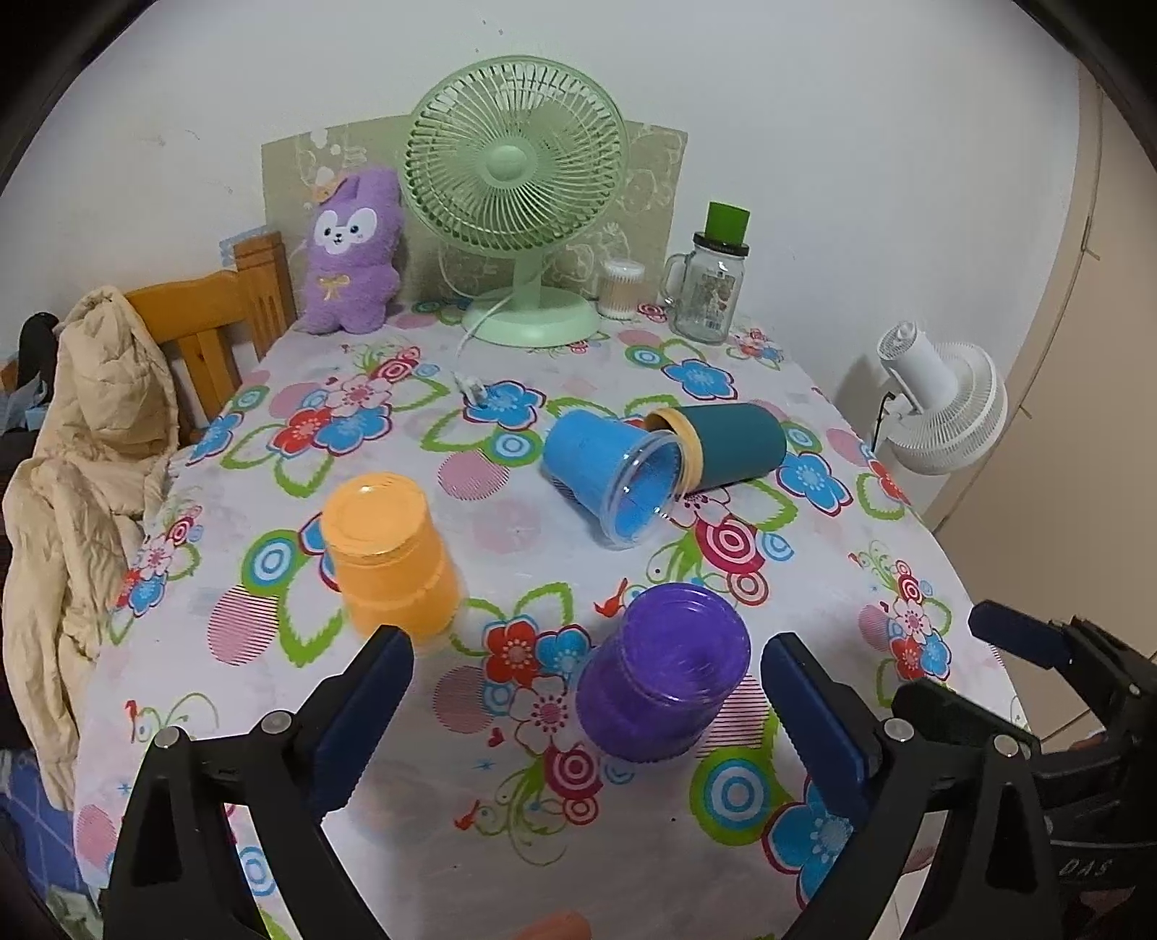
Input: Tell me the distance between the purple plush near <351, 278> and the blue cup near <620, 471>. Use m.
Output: 0.438 metres.
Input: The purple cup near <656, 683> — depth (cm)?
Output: 14.6 centimetres.
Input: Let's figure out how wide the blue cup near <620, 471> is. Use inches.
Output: 2.5 inches.
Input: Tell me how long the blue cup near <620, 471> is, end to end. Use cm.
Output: 9.8 centimetres.
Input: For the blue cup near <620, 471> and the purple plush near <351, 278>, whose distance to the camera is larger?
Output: The purple plush.
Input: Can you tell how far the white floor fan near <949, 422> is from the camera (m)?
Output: 0.563 metres.
